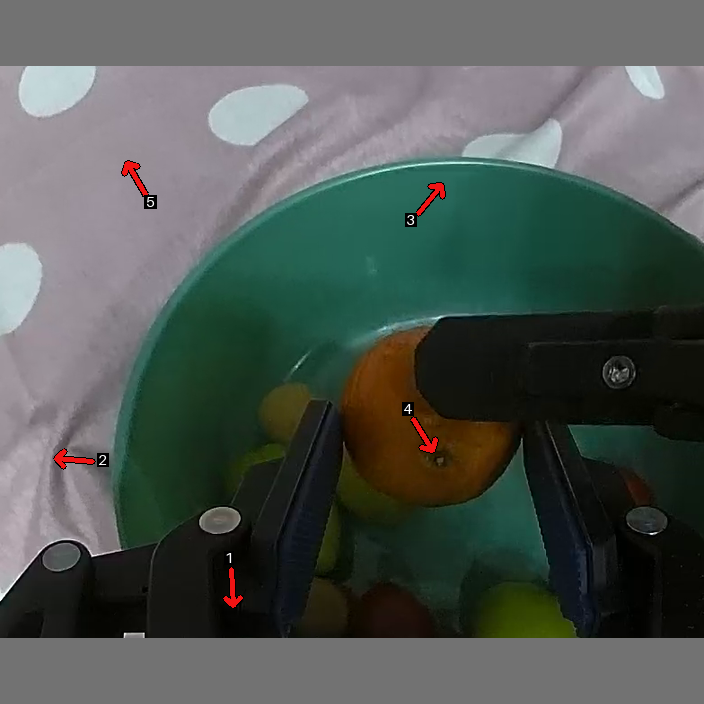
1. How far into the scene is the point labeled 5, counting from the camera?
318 mm
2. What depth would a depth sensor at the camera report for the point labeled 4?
114 mm
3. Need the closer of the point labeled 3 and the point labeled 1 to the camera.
the point labeled 1
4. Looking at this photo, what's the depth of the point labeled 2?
190 mm
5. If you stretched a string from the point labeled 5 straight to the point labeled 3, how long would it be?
223 mm
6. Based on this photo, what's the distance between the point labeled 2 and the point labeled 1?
153 mm
